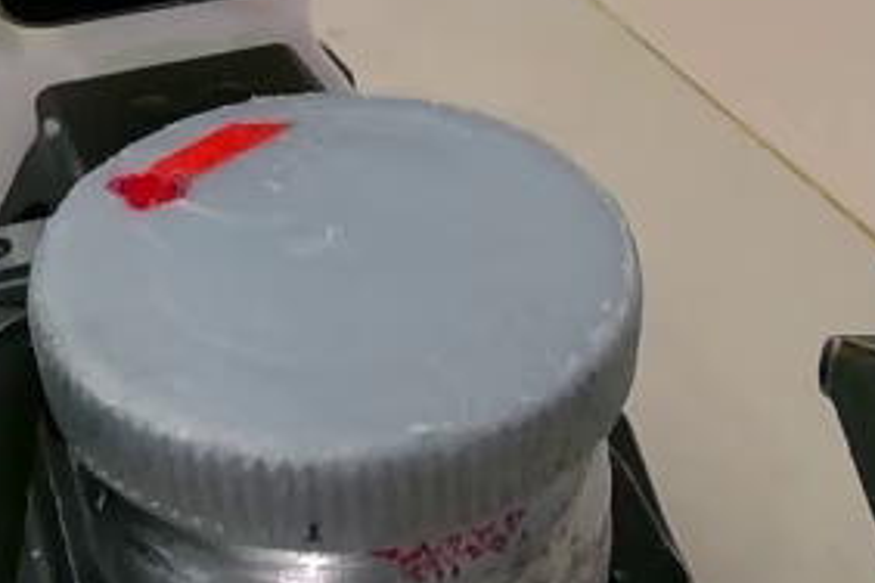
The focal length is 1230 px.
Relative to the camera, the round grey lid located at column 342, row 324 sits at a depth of 8.5cm.
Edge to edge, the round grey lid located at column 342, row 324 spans 4.3cm.
